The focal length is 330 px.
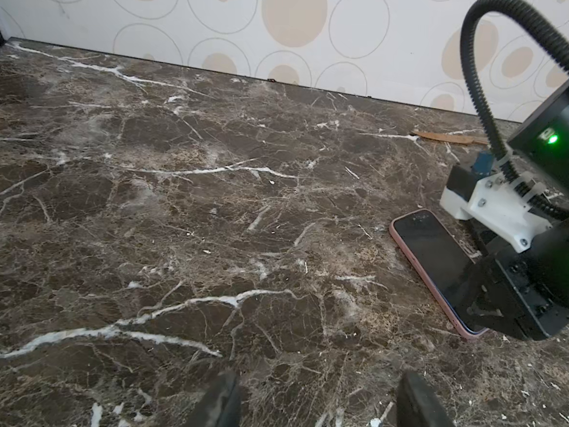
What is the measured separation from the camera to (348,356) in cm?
30.1

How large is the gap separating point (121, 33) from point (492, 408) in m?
0.664

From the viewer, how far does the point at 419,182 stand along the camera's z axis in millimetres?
467

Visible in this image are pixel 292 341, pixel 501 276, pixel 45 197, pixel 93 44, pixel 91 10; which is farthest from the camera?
pixel 93 44

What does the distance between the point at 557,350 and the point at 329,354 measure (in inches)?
10.53

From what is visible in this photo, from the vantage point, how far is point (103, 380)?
0.264 meters

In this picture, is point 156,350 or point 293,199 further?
point 293,199

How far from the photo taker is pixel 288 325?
1.012ft

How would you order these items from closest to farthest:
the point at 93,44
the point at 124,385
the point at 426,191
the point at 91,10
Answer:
the point at 124,385 < the point at 426,191 < the point at 91,10 < the point at 93,44

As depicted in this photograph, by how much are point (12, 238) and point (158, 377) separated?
0.599ft

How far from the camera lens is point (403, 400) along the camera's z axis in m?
0.085

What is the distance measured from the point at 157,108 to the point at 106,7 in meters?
0.178

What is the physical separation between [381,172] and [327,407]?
0.303 meters

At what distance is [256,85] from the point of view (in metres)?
0.536

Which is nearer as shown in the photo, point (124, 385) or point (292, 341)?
point (124, 385)

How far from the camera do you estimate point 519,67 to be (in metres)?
0.594

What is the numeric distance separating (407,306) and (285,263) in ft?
0.454

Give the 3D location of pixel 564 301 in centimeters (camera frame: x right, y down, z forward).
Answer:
(20.7, 6.1, 22.1)

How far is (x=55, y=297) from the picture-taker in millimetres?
295

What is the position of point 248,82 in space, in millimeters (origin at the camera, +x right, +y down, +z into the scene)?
(-56, -202, 540)

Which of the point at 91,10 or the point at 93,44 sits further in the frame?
the point at 93,44

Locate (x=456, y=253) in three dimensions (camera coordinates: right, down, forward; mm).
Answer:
(217, 47, 390)

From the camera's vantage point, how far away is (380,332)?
0.318 meters
